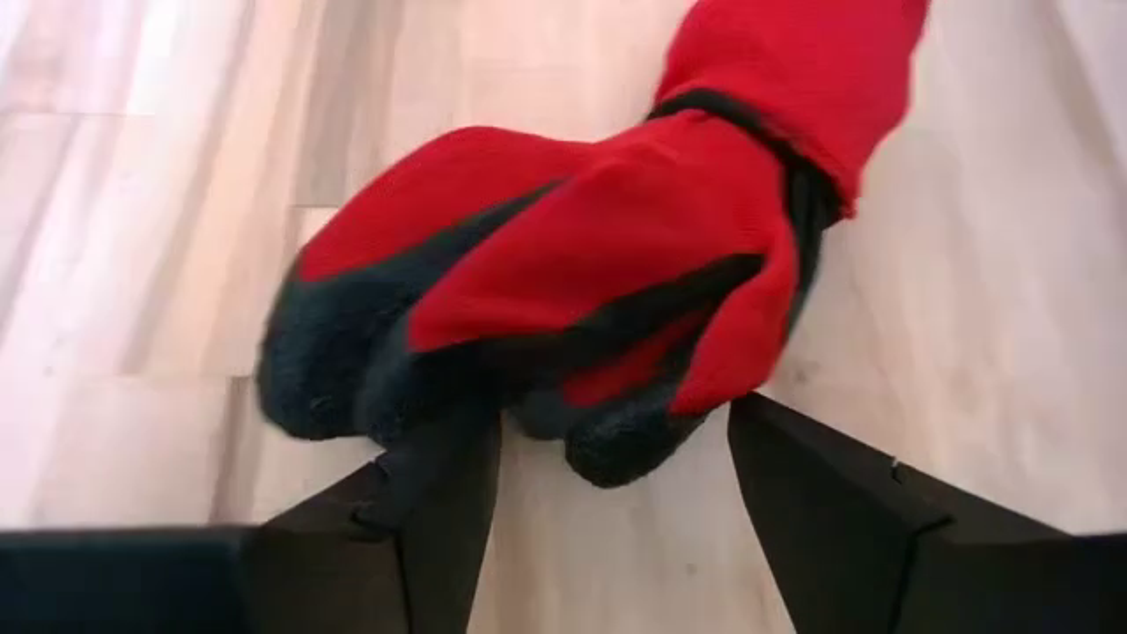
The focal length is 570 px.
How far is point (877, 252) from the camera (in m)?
0.177
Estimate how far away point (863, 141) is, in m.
0.133
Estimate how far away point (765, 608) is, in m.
0.140
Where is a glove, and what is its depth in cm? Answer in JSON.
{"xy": [560, 279], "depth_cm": 9.4}
